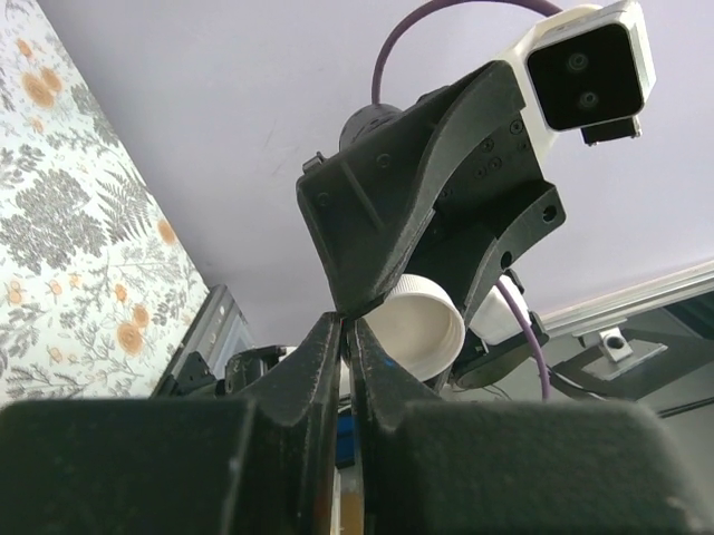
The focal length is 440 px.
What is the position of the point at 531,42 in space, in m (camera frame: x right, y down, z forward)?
(0.085, -0.106, 0.201)

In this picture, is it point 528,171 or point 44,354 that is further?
point 44,354

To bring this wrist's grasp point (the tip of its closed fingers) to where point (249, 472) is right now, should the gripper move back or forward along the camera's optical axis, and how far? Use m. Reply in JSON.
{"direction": "back", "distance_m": 0.118}

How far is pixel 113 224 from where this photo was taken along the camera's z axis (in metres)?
0.547

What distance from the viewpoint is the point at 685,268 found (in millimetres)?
782

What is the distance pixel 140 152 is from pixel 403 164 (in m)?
0.619

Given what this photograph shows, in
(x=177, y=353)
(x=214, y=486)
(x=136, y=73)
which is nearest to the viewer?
(x=214, y=486)

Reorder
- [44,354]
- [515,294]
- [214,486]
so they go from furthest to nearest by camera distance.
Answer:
[515,294] > [44,354] > [214,486]

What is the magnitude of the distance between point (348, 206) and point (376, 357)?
88mm

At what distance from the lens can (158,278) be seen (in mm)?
607

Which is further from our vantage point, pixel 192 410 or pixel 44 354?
pixel 44 354

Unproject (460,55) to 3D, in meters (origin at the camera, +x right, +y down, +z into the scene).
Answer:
(0.161, -0.311, 0.623)

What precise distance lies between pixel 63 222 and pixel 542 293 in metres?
0.742

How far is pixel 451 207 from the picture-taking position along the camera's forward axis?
0.207 meters

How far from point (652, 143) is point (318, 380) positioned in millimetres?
797

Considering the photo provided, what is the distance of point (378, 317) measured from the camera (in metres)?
0.154

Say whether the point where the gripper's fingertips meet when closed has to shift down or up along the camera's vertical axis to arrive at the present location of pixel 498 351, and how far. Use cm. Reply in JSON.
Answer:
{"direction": "down", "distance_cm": 6.9}

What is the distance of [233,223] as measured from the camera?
0.733 m

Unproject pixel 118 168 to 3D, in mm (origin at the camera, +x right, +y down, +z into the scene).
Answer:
(-318, -142, 602)

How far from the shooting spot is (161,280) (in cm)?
60.8

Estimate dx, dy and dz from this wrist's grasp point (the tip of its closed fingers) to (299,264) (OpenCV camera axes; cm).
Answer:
(-8.5, -3.0, 62.5)

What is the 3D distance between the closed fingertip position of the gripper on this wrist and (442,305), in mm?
35

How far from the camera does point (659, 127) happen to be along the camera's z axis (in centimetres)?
67.0

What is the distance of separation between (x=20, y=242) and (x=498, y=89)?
43.5 cm

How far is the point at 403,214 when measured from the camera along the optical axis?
155 mm

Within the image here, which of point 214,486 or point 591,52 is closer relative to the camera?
point 214,486

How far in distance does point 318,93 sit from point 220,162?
0.187m
